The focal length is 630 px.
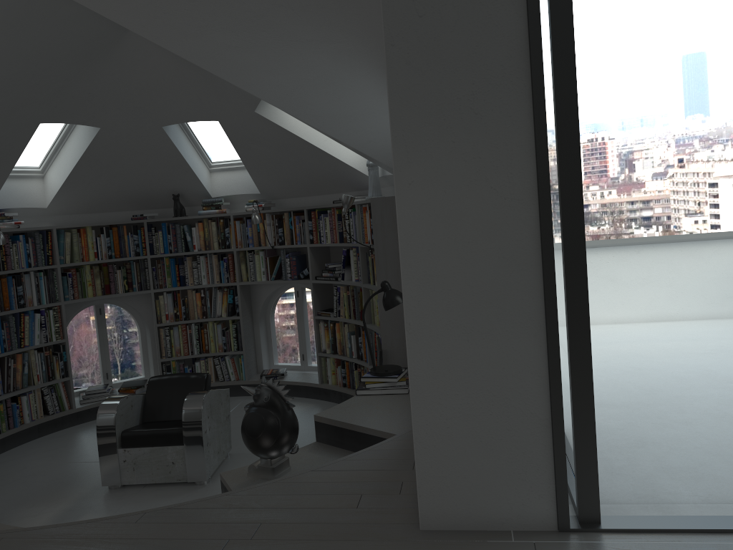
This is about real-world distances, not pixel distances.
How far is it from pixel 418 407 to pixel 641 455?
51.1 inches

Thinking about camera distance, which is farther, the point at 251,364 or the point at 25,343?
the point at 251,364

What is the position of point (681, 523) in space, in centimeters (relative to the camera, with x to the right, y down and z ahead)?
(117, 99, 235)

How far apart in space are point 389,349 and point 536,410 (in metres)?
2.68

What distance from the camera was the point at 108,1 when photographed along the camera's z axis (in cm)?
289

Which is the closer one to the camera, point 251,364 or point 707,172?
point 251,364

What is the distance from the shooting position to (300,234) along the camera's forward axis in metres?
6.68

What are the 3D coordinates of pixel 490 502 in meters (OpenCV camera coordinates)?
(0.48, 0.94, 2.43)

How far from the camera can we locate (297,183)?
679 cm

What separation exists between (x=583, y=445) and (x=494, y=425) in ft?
1.11

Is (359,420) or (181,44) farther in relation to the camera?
(359,420)

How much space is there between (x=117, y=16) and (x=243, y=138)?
323cm

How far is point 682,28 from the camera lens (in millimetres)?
16233

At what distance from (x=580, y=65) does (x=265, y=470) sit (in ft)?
55.6

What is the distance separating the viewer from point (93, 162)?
6258mm

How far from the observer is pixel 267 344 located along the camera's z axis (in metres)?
7.52

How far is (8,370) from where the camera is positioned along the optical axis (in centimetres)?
600

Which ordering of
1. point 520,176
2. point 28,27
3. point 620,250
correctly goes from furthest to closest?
point 620,250 → point 28,27 → point 520,176

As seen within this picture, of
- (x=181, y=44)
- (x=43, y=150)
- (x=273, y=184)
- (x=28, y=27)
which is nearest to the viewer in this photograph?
(x=181, y=44)

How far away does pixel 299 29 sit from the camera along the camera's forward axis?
3.08 metres

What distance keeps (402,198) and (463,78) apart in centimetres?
49

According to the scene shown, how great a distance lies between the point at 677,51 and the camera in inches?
644

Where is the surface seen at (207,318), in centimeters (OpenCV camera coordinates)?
(-178, 70, 712)
